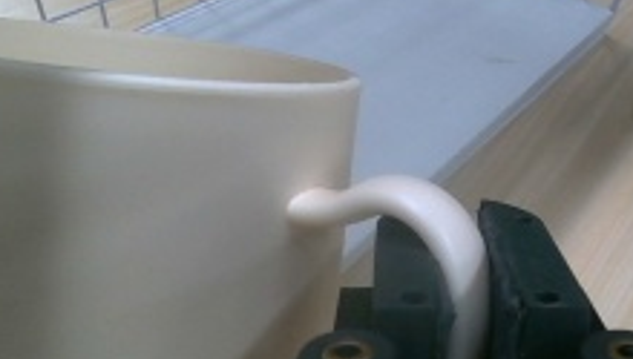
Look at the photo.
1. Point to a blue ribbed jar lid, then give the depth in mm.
No blue ribbed jar lid in view, so I can't say.
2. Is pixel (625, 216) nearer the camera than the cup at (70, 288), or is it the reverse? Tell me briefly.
Should be the cup at (70, 288).
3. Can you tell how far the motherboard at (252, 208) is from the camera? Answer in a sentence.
I can't tell, because I don't see any motherboard.
